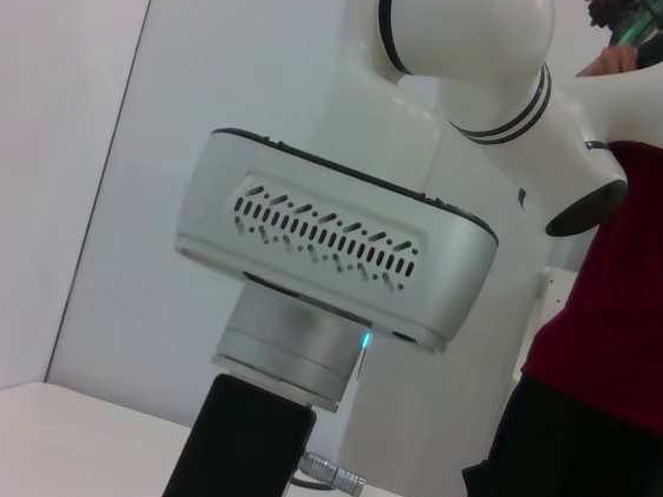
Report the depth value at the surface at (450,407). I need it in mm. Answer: 1902
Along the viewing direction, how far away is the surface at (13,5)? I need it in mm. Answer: 693
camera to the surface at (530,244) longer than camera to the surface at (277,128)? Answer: yep
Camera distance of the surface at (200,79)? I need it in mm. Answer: 940
